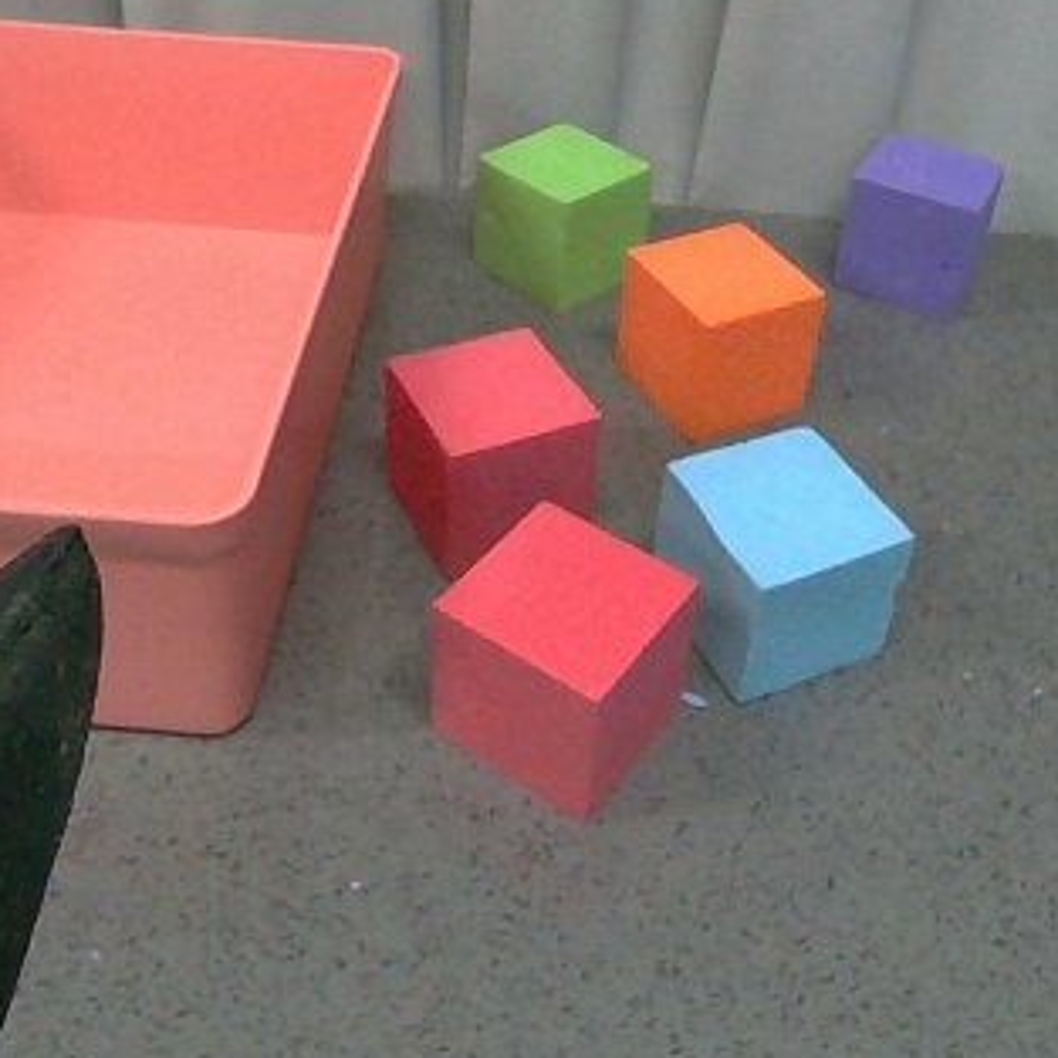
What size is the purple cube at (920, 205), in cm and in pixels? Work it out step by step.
Physical size ≈ 8.2 cm
Edge pixels: (892, 303), (938, 144)
Apparent size = sqrt((938 - 892)^2 + (303 - 144)^2) = 166 px
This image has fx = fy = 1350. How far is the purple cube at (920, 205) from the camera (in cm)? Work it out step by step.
Depth = focal length * physical size / apparent size = 1350 * 8.2 / 166 = 66.7 cm
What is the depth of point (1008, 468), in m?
0.562
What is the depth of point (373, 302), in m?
0.645
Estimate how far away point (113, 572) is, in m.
0.373
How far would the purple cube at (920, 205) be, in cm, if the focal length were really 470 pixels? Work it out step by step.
Depth = focal length * physical size / apparent size = 470 * 8.2 / 166 = 23.2 cm
